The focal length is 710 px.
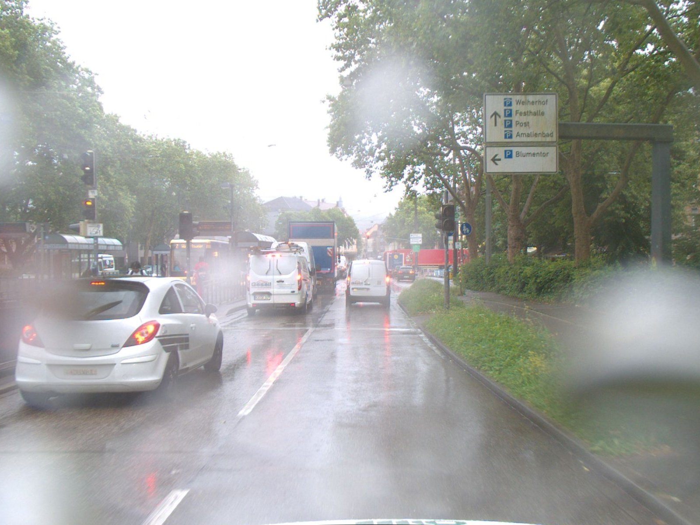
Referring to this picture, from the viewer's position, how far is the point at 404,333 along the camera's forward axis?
1797 cm

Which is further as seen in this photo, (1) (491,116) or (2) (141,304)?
(1) (491,116)

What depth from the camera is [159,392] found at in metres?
7.72

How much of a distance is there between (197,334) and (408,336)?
29.2 feet

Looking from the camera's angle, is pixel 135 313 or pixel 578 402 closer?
pixel 578 402

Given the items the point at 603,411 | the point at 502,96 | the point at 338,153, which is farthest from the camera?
the point at 338,153

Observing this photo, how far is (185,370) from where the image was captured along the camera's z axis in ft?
28.4

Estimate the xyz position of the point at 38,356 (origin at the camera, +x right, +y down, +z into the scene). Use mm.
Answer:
(-3325, 955, 7670)

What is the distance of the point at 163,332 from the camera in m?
8.09

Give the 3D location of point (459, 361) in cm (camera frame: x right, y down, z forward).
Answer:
(190, 164, 1225)

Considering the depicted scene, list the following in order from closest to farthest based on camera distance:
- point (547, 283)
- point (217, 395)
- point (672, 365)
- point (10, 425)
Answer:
point (10, 425) < point (217, 395) < point (672, 365) < point (547, 283)

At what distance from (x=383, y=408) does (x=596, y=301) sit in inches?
578

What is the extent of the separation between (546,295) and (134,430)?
21.2 meters

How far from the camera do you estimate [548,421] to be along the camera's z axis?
7.23m

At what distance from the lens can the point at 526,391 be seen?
27.7ft

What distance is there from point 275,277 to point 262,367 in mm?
2798

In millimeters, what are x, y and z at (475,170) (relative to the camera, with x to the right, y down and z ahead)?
(3147, -2190, 17626)

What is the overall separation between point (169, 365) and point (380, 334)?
755 inches

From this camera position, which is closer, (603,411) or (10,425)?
(603,411)

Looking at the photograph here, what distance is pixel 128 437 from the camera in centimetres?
759

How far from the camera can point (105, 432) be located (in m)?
7.60

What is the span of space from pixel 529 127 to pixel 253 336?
35.5 ft

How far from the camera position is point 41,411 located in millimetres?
7505
